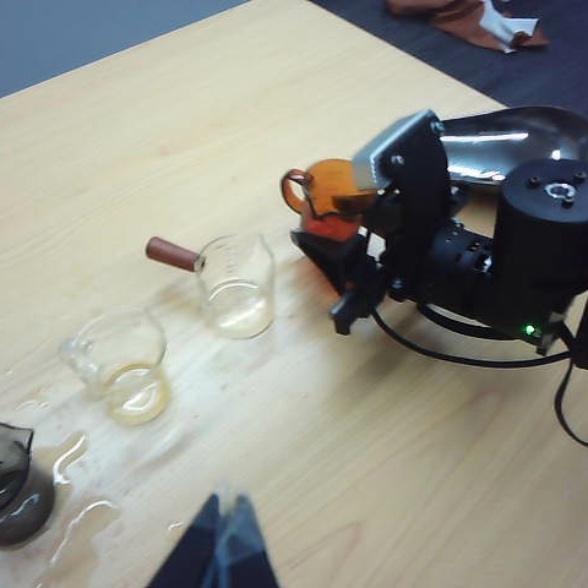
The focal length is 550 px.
Q1. Give the horizontal offset in the image from the fingertips to the cup seen at [116, 352]. Use cm. Answer in JSON. Use signs: + is right.
A1. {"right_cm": -11.9}

Q2. Where along the depth axis is the cup seen at [116, 352], counting from the camera? Use cm. Answer in JSON.
A2. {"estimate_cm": 43.0}

